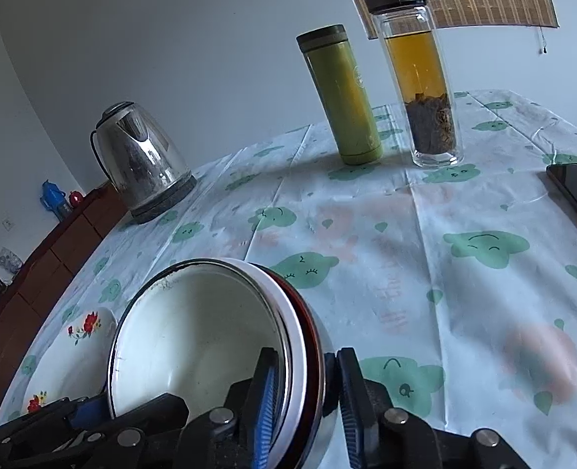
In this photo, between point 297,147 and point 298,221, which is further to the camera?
point 297,147

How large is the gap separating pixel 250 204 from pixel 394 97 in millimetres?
1473

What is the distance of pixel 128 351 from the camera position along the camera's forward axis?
0.465 ft

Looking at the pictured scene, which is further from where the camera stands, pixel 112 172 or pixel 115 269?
pixel 112 172

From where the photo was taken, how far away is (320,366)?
99 mm

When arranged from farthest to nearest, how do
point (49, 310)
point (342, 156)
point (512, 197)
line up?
point (49, 310) > point (342, 156) > point (512, 197)

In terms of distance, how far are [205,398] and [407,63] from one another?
0.34 m

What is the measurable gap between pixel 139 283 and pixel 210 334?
0.27m

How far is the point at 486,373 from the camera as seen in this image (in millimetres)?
127

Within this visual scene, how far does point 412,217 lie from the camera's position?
10.15 inches

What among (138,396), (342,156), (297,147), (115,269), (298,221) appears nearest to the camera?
(138,396)

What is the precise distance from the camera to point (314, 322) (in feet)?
0.37

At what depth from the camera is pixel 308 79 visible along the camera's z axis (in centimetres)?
156.4

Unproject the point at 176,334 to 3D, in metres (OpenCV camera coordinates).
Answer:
(-0.063, 0.054, 0.156)

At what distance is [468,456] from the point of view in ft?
0.17

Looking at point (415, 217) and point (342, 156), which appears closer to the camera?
point (415, 217)

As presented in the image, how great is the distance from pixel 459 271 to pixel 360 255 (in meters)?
0.08

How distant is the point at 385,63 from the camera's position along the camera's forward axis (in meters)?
1.43

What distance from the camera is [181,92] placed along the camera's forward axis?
1725 mm

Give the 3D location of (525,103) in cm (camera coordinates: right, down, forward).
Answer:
(42.2, -26.2, 39.8)

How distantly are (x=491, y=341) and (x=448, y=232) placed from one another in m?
0.11

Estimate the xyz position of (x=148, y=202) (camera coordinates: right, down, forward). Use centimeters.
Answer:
(-28.3, -7.2, 57.3)

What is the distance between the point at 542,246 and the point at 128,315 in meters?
0.28
